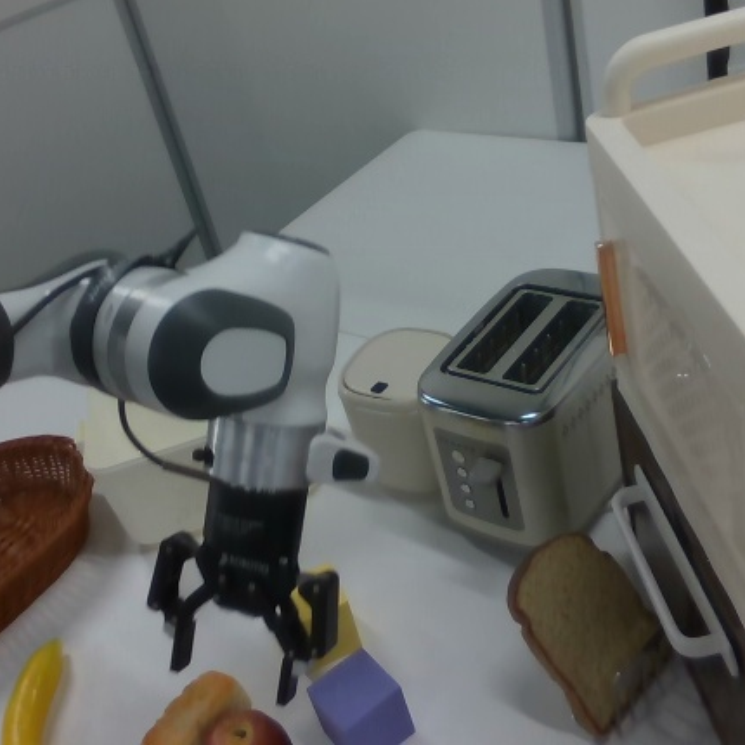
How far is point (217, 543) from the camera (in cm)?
77.3
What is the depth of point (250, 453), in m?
0.751
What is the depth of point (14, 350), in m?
0.705
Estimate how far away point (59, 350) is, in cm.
73.2
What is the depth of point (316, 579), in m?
0.780
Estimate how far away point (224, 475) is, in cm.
76.0
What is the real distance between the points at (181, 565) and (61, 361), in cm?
19.3
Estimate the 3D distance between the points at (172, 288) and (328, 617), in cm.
27.9
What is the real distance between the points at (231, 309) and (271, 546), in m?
0.193
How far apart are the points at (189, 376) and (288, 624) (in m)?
0.233
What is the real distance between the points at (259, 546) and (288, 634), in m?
0.075
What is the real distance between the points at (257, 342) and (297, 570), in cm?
20.5
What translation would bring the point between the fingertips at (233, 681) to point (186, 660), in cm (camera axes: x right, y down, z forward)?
-3.9, -1.2, 1.4
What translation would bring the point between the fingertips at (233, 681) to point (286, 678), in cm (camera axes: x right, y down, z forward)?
4.4, -1.2, -2.8
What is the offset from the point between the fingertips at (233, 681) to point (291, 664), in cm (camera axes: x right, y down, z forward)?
4.8, -2.2, -2.7
